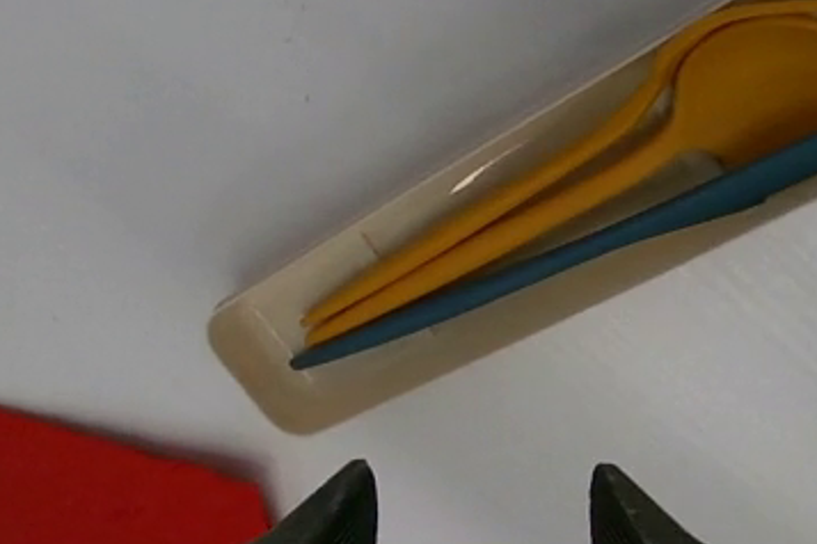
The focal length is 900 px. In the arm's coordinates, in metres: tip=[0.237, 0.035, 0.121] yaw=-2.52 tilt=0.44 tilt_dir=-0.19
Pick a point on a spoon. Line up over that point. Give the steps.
Spoon: pixel (763, 81)
Spot straight below the gripper: (603, 257)
Error right in the image: about 0.032 m
Error up in the image: about 0.047 m
Image right, in the arm's axes = (cos(yaw), sin(yaw)) = (cos(-2.52), sin(-2.52)) = (-0.813, -0.582)
Image up, in the arm's axes = (-sin(yaw), cos(yaw)) = (0.582, -0.813)
Move = error right * image right + error up * image up = 0.032 * (-0.813, -0.582) + 0.047 * (0.582, -0.813) = (0.001, -0.057) m
Goal = tip + move = (0.237, 0.035) + (0.001, -0.057) = (0.238, -0.022) m
Length of the move = sqrt(0.001^2 + (-0.057)^2) = 0.057 m
Lined up before moving (within 0.02 m)? 0.057 >= 0.02, so no
